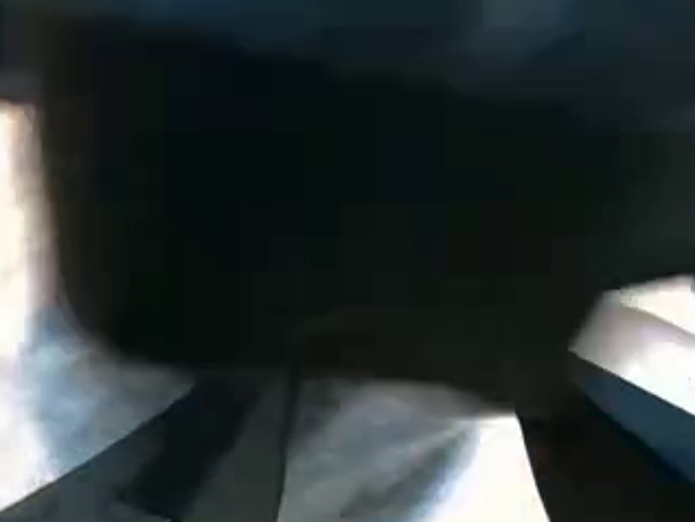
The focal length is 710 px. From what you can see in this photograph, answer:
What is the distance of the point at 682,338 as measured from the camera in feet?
1.007

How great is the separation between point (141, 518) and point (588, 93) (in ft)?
0.153

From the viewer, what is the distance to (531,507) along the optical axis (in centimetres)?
24.1

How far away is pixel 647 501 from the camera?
0.071 meters

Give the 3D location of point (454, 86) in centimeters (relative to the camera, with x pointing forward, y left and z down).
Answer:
(4.7, -0.7, -1.2)

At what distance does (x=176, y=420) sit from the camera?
0.077 metres

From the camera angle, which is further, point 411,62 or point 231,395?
point 231,395

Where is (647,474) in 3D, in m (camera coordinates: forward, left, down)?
(0.070, -0.030, 0.021)

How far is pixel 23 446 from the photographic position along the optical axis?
0.705ft

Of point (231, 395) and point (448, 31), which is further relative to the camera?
point (231, 395)

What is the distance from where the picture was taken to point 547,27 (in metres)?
0.046

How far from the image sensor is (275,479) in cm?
9.7

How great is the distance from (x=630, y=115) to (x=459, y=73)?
1.2cm

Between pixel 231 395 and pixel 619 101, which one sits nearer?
pixel 619 101

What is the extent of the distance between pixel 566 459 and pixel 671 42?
0.189 ft

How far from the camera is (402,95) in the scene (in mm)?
47

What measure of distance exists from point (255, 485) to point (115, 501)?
0.98 inches

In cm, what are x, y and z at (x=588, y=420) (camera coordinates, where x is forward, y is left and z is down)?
(8.3, -2.8, 1.8)

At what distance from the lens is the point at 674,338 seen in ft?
1.004
